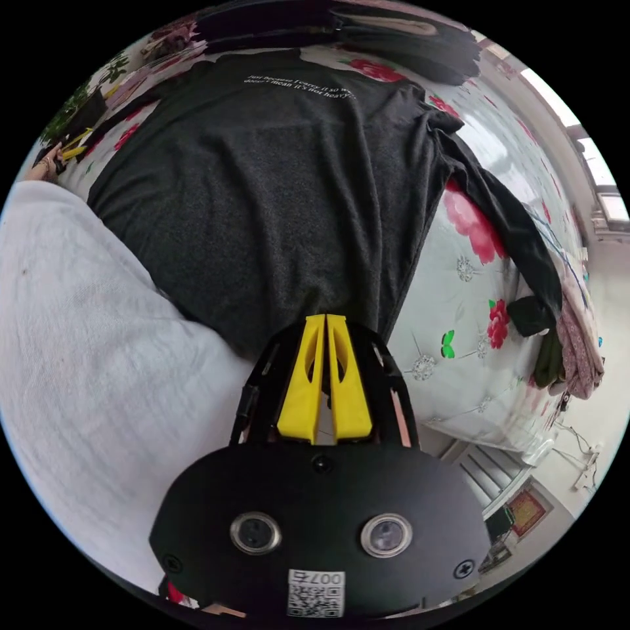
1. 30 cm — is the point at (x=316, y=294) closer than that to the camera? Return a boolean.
true
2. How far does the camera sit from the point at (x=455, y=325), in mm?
The point at (x=455, y=325) sits about 193 mm away.
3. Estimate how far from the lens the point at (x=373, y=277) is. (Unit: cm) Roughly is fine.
Looks like 16 cm.
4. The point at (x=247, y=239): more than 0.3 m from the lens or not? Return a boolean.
false
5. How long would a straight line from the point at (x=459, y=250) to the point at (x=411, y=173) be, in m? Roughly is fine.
It comes to 0.11 m.
